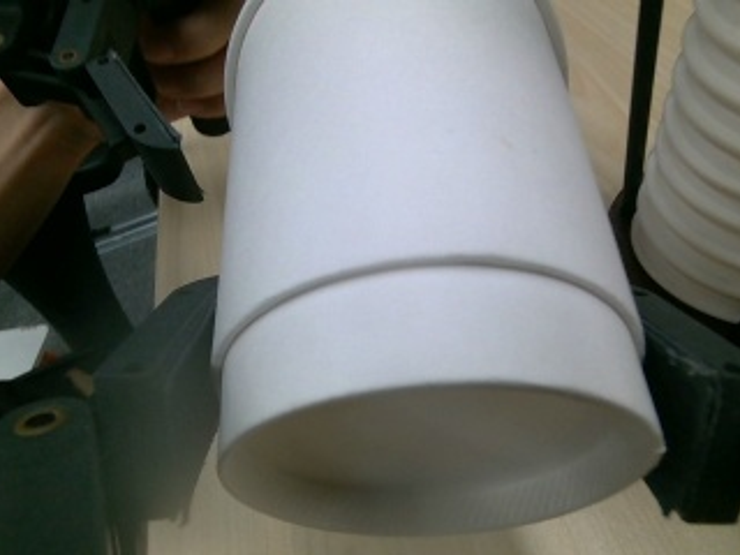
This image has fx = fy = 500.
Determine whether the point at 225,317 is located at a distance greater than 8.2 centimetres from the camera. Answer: No.
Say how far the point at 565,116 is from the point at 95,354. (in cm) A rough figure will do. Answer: 42 centimetres.
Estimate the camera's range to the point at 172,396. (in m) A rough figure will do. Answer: 0.06 metres.
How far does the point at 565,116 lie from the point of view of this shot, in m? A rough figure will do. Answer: 0.08 metres.
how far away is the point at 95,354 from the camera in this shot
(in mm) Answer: 402 millimetres.
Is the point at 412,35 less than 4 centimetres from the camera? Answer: No.
